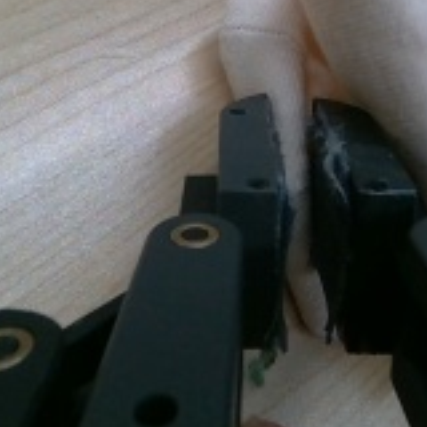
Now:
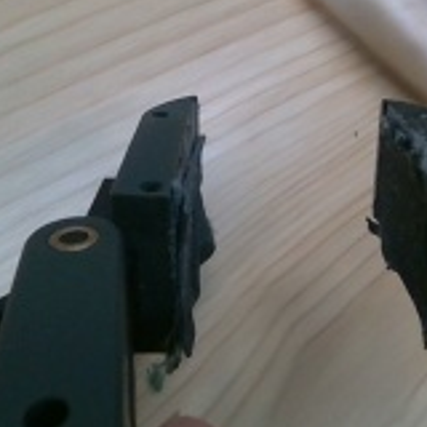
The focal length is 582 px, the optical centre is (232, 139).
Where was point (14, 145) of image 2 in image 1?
[27, 14]
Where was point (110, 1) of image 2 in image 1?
out of view
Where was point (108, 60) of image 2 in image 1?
out of view
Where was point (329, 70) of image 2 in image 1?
out of view
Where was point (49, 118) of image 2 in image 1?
out of view
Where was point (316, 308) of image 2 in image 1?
hidden
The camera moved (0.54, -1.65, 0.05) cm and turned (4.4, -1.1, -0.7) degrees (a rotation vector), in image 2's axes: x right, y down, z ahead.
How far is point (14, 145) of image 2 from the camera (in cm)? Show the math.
In image 1: (27, 14)
Lens distortion: small
Without the rotation = (27, 14) rotated by (-4.4, 1.1, 0.7) degrees = (43, 58)
Parallax in y = 58 − 145 = -87 px
Pixels from centre = 58 − 139 = -81 px
Depth = (focal length × move down − pixels from centre × move ahead) ÷ parallax = (582 × (-1.65) − (-81) × 0.05) ÷ (-87) = (-960.3 − (-4.05)) ÷ (-87) = -956.25 ÷ (-87) = 11.0 cm
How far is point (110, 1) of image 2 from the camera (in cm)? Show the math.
In image 1: out of view, so can't triangulate
Depth by eye ≈ 13.5 cm
